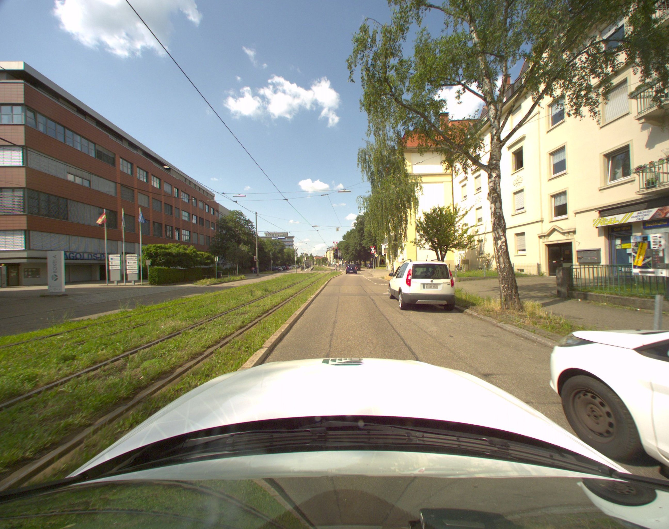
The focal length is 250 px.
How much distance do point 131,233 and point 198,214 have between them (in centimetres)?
2427

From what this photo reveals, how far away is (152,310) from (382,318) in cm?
870

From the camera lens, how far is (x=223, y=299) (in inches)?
414

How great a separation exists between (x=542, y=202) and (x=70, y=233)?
156 ft

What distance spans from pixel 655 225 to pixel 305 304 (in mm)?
15293

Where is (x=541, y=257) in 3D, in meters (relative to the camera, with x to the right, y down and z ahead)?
(14.10, -0.40, 17.45)

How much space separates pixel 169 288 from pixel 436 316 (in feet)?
70.6

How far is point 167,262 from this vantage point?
973 inches

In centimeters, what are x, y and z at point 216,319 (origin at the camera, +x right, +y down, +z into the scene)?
(-344, 157, 704)

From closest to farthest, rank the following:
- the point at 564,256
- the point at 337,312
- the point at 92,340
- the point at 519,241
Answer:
the point at 92,340
the point at 337,312
the point at 564,256
the point at 519,241

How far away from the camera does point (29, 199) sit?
2575cm

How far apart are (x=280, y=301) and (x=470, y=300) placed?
7408mm

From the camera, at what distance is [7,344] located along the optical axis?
17.9 ft

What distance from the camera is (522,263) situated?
19.3m

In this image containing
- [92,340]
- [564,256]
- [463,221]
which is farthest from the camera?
[463,221]

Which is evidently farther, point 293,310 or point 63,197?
point 63,197

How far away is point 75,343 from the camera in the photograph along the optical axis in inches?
207

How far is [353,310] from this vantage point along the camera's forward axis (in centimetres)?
805

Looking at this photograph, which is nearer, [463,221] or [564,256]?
[564,256]

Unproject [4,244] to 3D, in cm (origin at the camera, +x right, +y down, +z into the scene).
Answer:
(-3389, -189, 2534)

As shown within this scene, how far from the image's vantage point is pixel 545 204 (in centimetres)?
1702

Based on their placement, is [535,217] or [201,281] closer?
[535,217]

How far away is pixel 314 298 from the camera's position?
11124 millimetres
